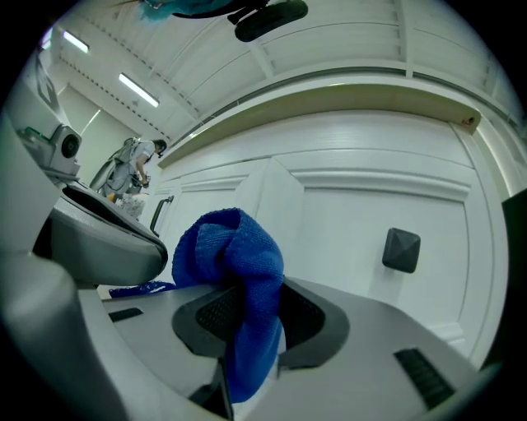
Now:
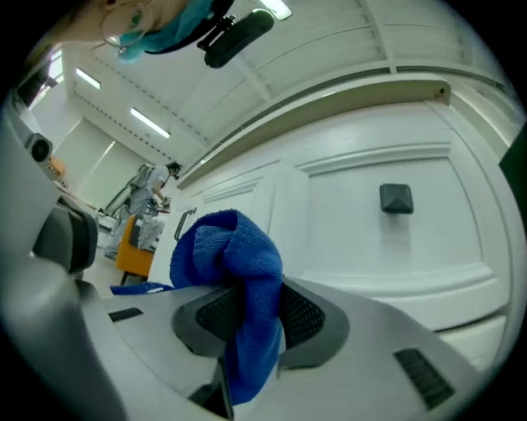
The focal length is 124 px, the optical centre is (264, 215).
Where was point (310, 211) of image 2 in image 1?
[299, 234]
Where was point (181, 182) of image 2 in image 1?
[164, 159]
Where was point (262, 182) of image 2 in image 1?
[247, 181]
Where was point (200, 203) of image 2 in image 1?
[178, 191]
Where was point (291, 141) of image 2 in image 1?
[288, 134]
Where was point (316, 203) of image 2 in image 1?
[307, 225]
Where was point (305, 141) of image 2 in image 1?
[306, 137]
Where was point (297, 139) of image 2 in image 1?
[296, 132]
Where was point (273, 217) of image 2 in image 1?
hidden
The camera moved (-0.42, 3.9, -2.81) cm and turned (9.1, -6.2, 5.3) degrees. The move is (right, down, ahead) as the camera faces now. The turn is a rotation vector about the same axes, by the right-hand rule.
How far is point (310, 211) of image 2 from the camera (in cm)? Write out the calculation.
Same point in image 1: (299, 234)
Lens distortion: small
Without the rotation = (299, 234) rotated by (-9.1, 6.2, -5.3) degrees = (318, 252)
Parallax in y = 252 - 211 = 41 px
Pixels from centre = 252 - 215 = 37 px
Depth = (focal length * move down - pixels from centre * move ahead) / parallax = (124 * 3.9 - 37 * (-2.81)) / 41 = (483.6 - (-103.97)) / 41 = 587.57 / 41 = 14.3 cm
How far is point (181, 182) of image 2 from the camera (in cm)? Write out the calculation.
Same point in image 1: (164, 159)
Lens distortion: too large to triangulate
Depth by eye ~ 56.0 cm
